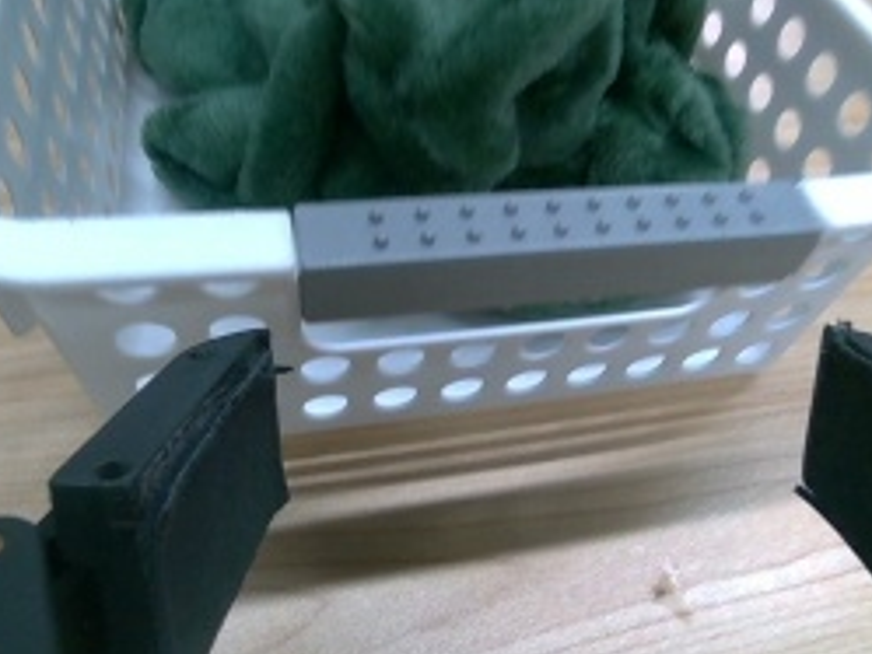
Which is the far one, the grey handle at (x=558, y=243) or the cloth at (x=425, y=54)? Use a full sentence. Out of the grey handle at (x=558, y=243) and the cloth at (x=425, y=54), the one further from the camera is the cloth.
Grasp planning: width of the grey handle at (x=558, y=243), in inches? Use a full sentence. A gripper closing on the grey handle at (x=558, y=243) needs an opening of about 0.7 in.
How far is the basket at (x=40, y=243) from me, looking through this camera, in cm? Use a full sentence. In this image, the depth of the basket at (x=40, y=243) is roughly 9.4 cm.
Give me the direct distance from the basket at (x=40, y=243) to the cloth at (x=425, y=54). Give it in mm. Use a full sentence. Measured in 3D, the distance from the basket at (x=40, y=243) to the cloth at (x=425, y=54) is 70 mm.
